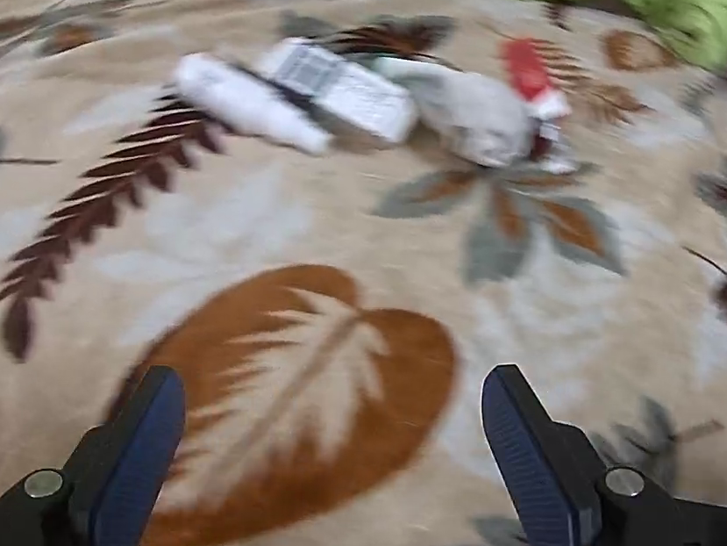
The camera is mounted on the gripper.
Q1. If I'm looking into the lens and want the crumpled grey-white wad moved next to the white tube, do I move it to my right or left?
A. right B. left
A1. A. right

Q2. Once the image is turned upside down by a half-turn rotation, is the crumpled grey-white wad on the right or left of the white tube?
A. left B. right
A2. A. left

